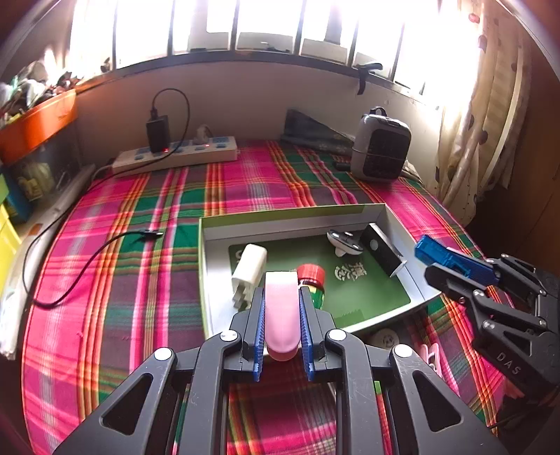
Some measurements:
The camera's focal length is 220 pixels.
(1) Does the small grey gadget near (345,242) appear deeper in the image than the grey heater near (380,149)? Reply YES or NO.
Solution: NO
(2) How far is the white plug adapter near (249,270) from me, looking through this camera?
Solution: 18 centimeters
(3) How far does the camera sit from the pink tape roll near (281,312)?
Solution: 10 centimeters
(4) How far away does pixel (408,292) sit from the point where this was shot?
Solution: 22 centimeters
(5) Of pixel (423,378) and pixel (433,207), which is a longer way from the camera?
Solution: Pixel (433,207)
